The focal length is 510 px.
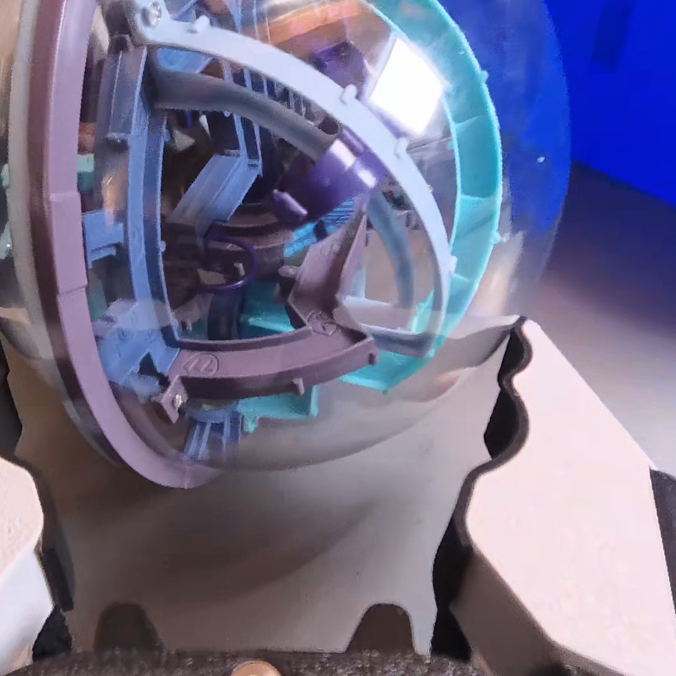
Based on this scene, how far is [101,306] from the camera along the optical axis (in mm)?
84

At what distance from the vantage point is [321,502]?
7.34 inches

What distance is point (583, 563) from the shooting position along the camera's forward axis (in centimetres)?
7.2

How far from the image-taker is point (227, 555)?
0.18m

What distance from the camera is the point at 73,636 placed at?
0.554 ft

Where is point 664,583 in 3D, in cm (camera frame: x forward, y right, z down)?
(7.1, 4.0, 3.1)

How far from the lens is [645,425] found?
188 mm

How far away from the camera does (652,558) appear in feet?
0.24

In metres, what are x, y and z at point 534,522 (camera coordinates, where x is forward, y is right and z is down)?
(0.076, 0.026, 0.026)

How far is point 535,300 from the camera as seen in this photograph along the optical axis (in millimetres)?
223

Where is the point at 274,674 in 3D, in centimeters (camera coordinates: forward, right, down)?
(5.1, -0.7, 3.4)

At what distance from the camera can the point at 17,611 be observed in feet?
0.19
